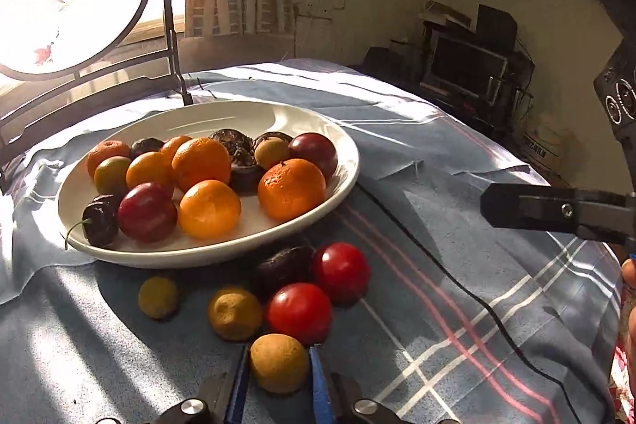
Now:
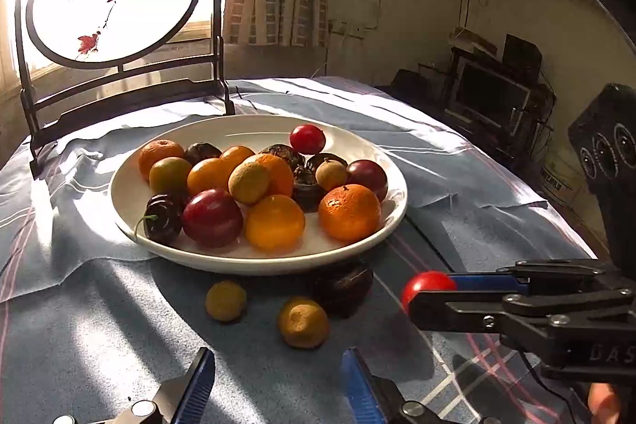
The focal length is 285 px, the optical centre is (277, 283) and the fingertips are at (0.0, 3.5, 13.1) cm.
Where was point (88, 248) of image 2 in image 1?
[41, 257]
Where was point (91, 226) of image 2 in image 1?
[45, 235]
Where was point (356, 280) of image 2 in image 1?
[280, 260]
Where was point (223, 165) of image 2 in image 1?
[158, 158]
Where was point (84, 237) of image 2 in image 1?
[37, 247]
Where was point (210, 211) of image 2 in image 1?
[141, 206]
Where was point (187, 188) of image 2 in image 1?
[127, 186]
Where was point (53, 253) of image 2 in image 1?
[13, 266]
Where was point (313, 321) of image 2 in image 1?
[241, 310]
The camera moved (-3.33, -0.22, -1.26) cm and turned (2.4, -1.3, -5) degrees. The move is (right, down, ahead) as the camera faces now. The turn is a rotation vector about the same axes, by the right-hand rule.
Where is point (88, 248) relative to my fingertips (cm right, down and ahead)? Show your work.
Match in image 1: (41, 257)
Lens distortion: too large to triangulate
Depth by eye: about 17.5 cm
Right of the camera: about -13.9 cm
Down from the camera: about -2.6 cm
Offset = (right, down, depth) - fingertips = (-13.9, -2.6, 17.5) - (0.0, 3.5, 13.1) = (-13.9, -6.1, 4.4) cm
Would closing now pinch that exact spot? no
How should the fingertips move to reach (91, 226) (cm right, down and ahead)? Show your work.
Match in image 1: (45, 235)
Lens distortion: too large to triangulate
Depth by eye: about 20.5 cm
Right of the camera: about -16.1 cm
Down from the camera: about -5.0 cm
Offset = (right, down, depth) - fingertips = (-16.1, -5.0, 20.5) - (0.0, 3.5, 13.1) = (-16.1, -8.5, 7.4) cm
Would closing now pinch that exact spot? no
